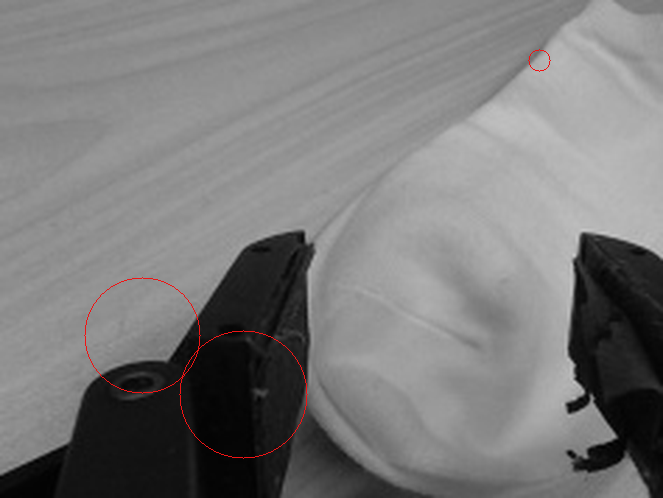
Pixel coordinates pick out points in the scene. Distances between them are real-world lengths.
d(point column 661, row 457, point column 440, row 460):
4 centimeters
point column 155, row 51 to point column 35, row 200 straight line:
6 centimeters
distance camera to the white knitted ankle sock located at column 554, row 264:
14 centimeters
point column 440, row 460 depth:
10 centimeters
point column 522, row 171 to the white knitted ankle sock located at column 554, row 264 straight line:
3 centimeters
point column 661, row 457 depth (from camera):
7 centimeters
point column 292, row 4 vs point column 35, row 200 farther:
point column 292, row 4
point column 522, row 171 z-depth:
16 centimeters
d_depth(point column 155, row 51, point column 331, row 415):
7 centimeters
